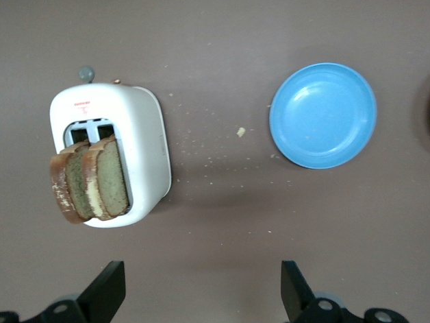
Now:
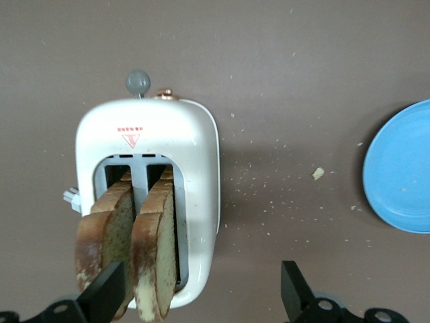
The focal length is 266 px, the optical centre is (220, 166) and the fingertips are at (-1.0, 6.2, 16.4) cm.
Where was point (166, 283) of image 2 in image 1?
[113, 198]
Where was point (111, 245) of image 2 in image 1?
[73, 172]
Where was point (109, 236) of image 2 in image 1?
[71, 166]
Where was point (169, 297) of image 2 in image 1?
[117, 209]
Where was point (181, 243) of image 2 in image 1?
[127, 178]
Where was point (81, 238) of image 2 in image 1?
[52, 165]
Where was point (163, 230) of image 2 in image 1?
[105, 161]
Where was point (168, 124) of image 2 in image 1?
[106, 97]
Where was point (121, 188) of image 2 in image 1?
[81, 143]
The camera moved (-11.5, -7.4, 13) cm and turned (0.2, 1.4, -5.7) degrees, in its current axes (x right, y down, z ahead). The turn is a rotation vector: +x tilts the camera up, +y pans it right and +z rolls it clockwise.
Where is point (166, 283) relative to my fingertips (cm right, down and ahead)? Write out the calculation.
Same point in image 1: (113, 198)
Lens distortion: small
With the camera's turn undone = (113, 198) rotated by (-0.2, -1.4, 5.7) degrees = (103, 188)
Disparity in y = 188 - 283 = -95 px
Pixels from centre = 188 - 166 = 22 px
Depth = (focal length * move down - pixels from centre * move ahead) / disparity = (266 * (-7.4) - 22 * 13) / (-95) = (-1968.4 - 286) / (-95) = -2254.4 / (-95) = 23.7 cm
Right of the camera = (x - centre x) * depth / focal length = (166 - 220) * 23.7 / 266 = -4.8 cm
Down from the camera = (y - centre y) * depth / focal length = (283 - 166) * 23.7 / 266 = 10.4 cm
From the fingertips = (right, down, depth) - fingertips = (-4.8, 10.4, 23.7) - (-1.0, 6.2, 16.4) = (-3.8, 4.2, 7.3) cm
Would the fingertips close on that exact spot? no
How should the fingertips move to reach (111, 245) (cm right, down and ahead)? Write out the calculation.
Same point in image 1: (73, 172)
Lens distortion: small
With the camera's turn undone = (73, 172) rotated by (-0.2, -1.4, 5.7) degrees = (64, 158)
Disparity in y = 158 - 245 = -87 px
Pixels from centre = 158 - 166 = -8 px
Depth = (focal length * move down - pixels from centre * move ahead) / disparity = (266 * (-7.4) - (-8) * 13) / (-87) = (-1968.4 - (-104)) / (-87) = -1864.4 / (-87) = 21.4 cm
Right of the camera = (x - centre x) * depth / focal length = (111 - 220) * 21.4 / 266 = -8.8 cm
Down from the camera = (y - centre y) * depth / focal length = (245 - 166) * 21.4 / 266 = 6.4 cm
From the fingertips = (right, down, depth) - fingertips = (-8.8, 6.4, 21.4) - (-1.0, 6.2, 16.4) = (-7.8, 0.2, 5.0) cm
Would the fingertips close on that exact spot? no
